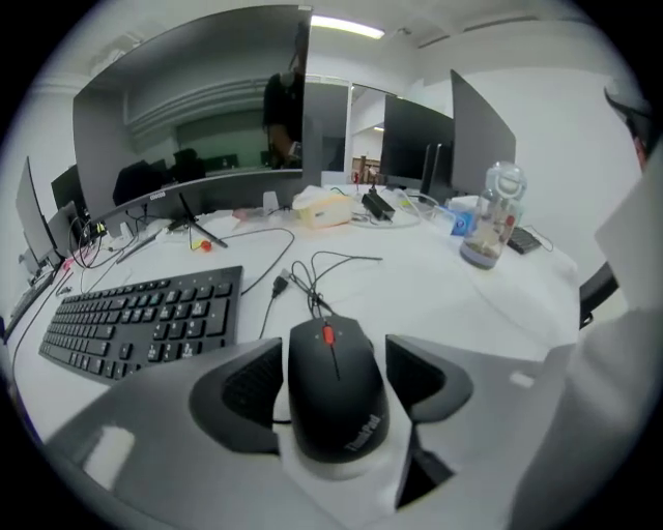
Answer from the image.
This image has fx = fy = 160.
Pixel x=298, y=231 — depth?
0.308 m
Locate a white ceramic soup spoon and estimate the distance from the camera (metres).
I don't see a white ceramic soup spoon.
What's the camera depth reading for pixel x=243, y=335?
0.124 m
